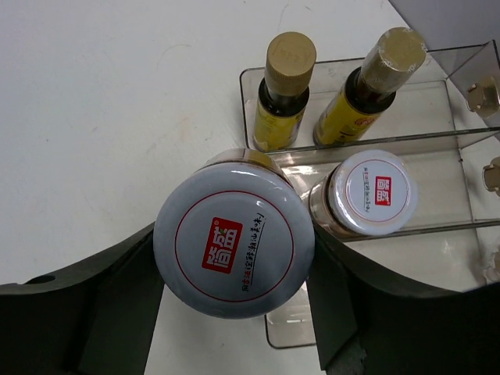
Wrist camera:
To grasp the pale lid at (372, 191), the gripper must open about 6 cm.
